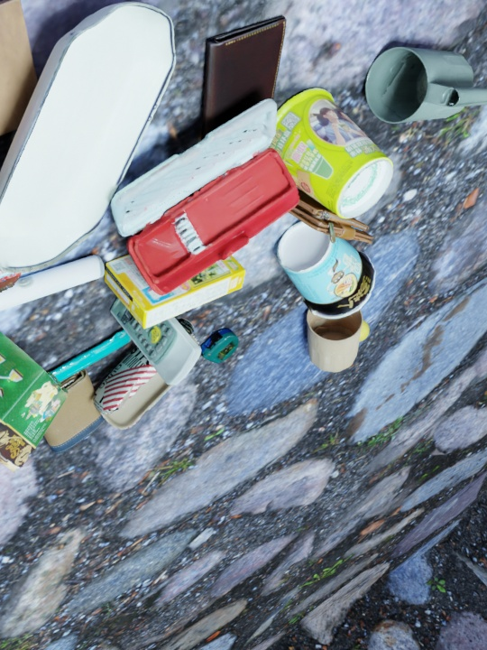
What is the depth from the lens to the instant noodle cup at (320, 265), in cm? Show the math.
Opposite edges: (297, 222), (356, 312)
Physical size across the view ≈ 14.4 cm
Size in the image = √((356 - 297)² + (312 - 222)²) = 108 px
Focal length ≈ 830 px
Depth = focal length · physical size / size in the image = 830 · 14.4 / 108 = 110.7 cm
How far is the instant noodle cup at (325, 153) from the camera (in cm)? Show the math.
Opposite edges: (282, 104), (375, 204)
Physical size across the view ≈ 15.3 cm
Size in the image = √((375 - 282)² + (204 - 104)²) = 137 px
Depth = focal length · physical size / size in the image = 830 · 15.3 / 137 = 92.7 cm
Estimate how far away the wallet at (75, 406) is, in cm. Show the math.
Opposite edges: (84, 370), (53, 450)
Physical size across the view ≈ 11.1 cm
Size in the image = √((84 - 53)² + (450 - 370)²) = 86 px
Depth = focal length · physical size / size in the image = 830 · 11.1 / 86 = 107.1 cm
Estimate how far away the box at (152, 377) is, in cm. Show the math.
Opposite edges: (101, 415), (192, 332)
Physical size across the view ≈ 15.8 cm
Size in the image = √((192 - 101)² + (415 - 332)²) = 123 px
Depth = focal length · physical size / size in the image = 830 · 15.8 / 123 = 106.6 cm
